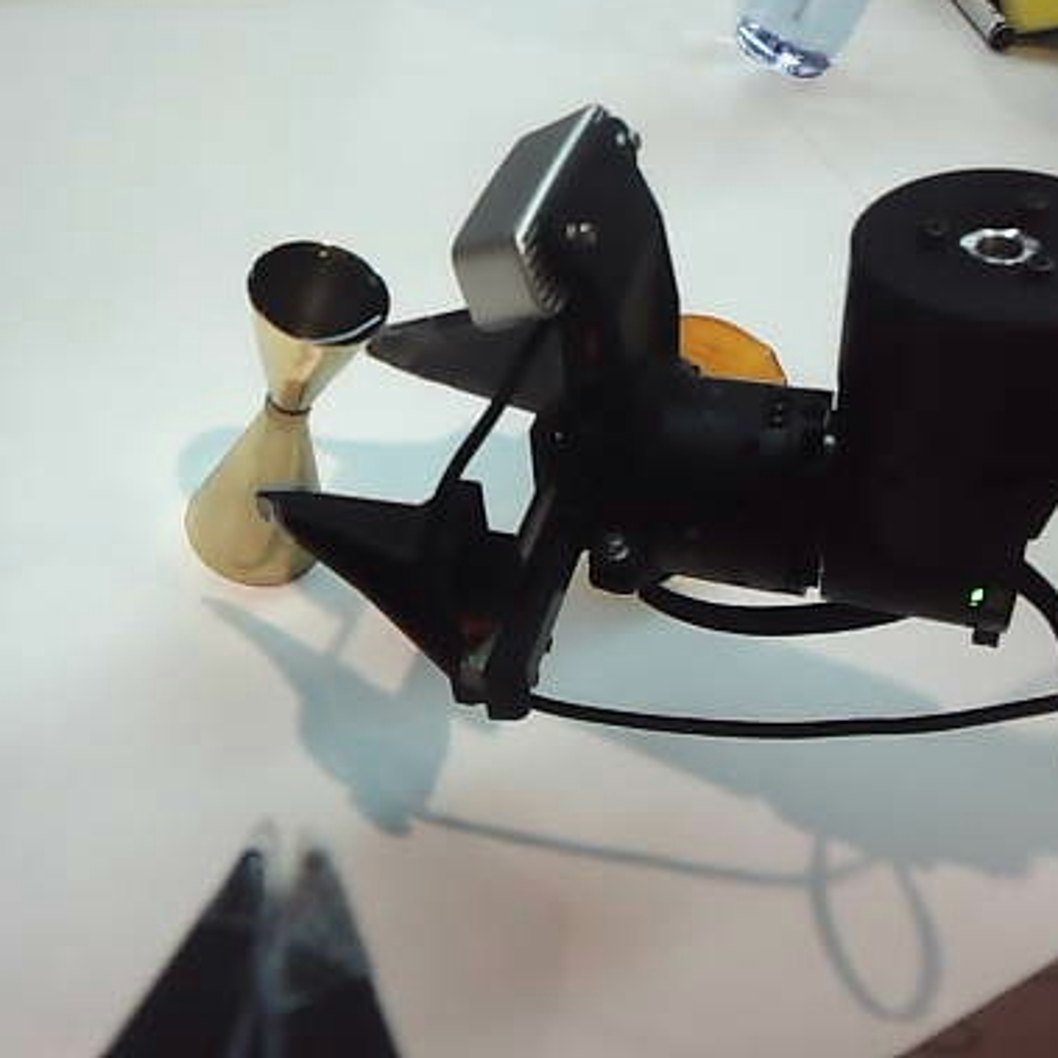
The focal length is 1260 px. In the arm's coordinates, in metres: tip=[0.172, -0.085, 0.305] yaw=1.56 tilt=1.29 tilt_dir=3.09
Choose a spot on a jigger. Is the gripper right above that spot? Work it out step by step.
Jigger: at (319, 302)
Going straight down, the gripper lands: below the image
Offset right in the image ≈ 0.005 m
Offset up in the image ≈ 0.248 m
Image right, in the arm's axes = (cos(yaw), sin(yaw)) = (cos(1.56), sin(1.56)) = (0.011, 1.000)
Image up, in the arm's axes = (-sin(yaw), cos(yaw)) = (-1.000, 0.011)
Move = offset right × image right + offset up × image up = 0.005 × (0.011, 1.000) + 0.248 × (-1.000, 0.011) = (-0.248, 0.008) m
Goal = tip + move = (0.172, -0.085) + (-0.248, 0.008) = (-0.076, -0.077) m
Length of the move = √((-0.248)² + 0.008²) = 0.248 m
Lined up (within 0.02 m)? 0.248 ≥ 0.02, so no
